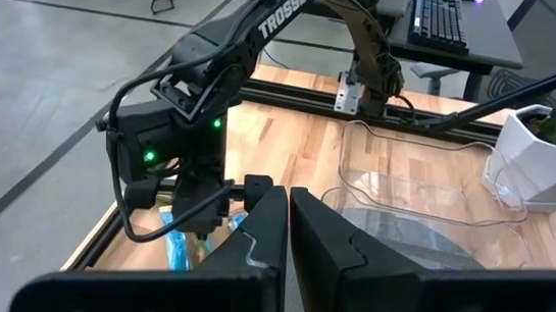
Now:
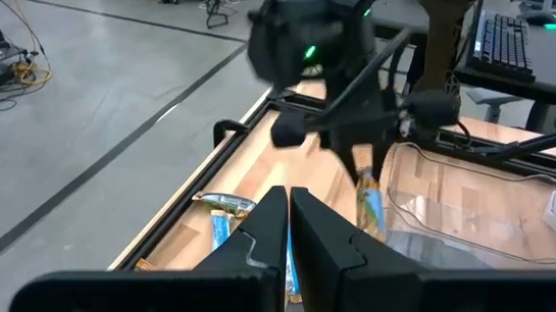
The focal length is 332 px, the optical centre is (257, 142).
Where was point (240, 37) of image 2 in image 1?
[187, 22]
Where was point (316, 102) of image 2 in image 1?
[268, 85]
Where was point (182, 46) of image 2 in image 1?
[125, 34]
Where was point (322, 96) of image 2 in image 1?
[272, 78]
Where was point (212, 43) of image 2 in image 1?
[158, 29]
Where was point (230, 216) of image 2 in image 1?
hidden
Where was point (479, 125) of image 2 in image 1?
[422, 98]
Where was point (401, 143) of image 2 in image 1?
[350, 121]
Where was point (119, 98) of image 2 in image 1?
[60, 93]
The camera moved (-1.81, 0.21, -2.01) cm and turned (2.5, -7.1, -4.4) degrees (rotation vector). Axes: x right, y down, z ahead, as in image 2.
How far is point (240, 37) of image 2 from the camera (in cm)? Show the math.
Same point in image 1: (187, 22)
Lens distortion: small
Without the rotation = (187, 22) rotated by (-2.5, 7.1, 4.4) degrees = (238, 37)
Parallax in x = 238 − 240 = -2 px, too small to triangulate
Depth by eye ≈ 333.7 cm
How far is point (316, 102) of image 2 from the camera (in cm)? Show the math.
Same point in image 1: (268, 85)
Lens distortion: small
Without the rotation = (268, 85) rotated by (-2.5, 7.1, 4.4) degrees = (313, 102)
Parallax in x = 313 − 316 = -3 px, too small to triangulate
Depth by eye ≈ 84.3 cm
